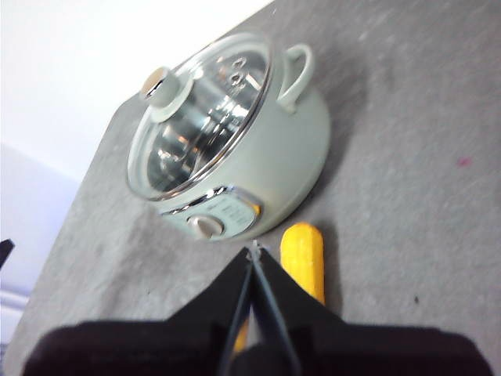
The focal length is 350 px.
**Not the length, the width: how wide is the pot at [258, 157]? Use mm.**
247

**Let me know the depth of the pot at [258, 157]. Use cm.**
34.7

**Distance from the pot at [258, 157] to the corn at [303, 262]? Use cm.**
11.1

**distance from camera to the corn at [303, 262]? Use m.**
0.339

